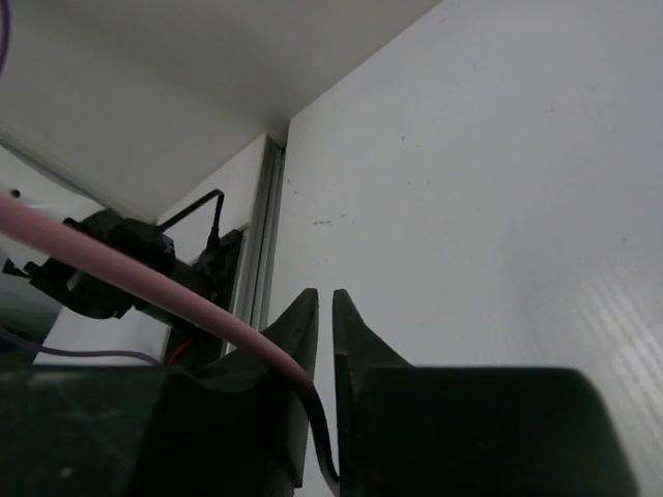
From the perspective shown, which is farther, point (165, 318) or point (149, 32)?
point (149, 32)

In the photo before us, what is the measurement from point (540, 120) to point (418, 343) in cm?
17.7

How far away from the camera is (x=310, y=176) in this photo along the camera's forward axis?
0.457m

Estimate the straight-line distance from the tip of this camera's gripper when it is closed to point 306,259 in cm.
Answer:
22.6

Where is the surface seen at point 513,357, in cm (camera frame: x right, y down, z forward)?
(8.8, 5.7, 20.6)

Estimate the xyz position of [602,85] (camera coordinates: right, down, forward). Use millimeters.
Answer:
(171, -105, 263)

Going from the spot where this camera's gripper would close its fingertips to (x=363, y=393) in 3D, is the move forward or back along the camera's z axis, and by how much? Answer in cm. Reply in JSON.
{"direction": "back", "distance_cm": 10.9}

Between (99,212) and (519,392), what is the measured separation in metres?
0.384

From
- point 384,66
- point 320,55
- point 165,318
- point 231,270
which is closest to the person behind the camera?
point 165,318

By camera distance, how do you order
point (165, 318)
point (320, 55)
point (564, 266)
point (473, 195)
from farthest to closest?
point (320, 55) > point (165, 318) > point (473, 195) > point (564, 266)

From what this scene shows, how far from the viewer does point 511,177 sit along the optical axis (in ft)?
0.889

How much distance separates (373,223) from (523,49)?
0.630 feet

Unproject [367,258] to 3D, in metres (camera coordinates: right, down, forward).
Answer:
(0.021, 0.010, 0.321)

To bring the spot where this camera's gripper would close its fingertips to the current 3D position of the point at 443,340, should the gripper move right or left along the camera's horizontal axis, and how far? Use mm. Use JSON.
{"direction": "right", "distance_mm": 66}

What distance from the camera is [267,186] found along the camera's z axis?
53.9 cm

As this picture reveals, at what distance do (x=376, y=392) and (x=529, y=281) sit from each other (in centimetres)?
21.2

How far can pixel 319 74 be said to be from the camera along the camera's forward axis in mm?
547

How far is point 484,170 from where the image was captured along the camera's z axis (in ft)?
0.953

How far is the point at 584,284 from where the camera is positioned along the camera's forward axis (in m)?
0.203

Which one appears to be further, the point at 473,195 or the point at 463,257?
the point at 473,195

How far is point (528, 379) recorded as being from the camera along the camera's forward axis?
0.033 m

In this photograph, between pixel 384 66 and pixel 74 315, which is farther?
pixel 74 315

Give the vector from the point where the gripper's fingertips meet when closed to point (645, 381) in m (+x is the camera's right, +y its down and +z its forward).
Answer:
(0.132, 0.037, 0.017)

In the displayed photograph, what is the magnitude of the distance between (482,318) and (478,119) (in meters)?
0.174

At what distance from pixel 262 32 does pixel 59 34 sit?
250 millimetres

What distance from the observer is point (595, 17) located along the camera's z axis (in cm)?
30.2

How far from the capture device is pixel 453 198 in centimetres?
29.6
